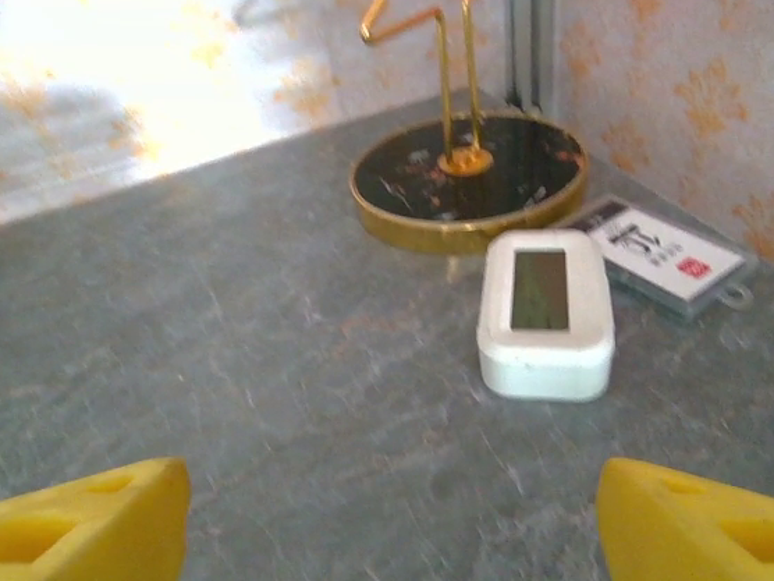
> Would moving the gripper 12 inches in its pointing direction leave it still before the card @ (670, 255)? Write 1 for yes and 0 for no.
0
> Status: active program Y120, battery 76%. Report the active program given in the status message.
Y120
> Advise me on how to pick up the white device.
Grip its sides gently, avoiding the screen.
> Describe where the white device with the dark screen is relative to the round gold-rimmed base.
The white device is on the table in front of the round gold-rimmed base.
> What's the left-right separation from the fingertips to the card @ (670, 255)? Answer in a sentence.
The lateral shift required before the jaws line up with the card @ (670, 255) is 5.4 inches right.
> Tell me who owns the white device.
Can't tell from the photo.
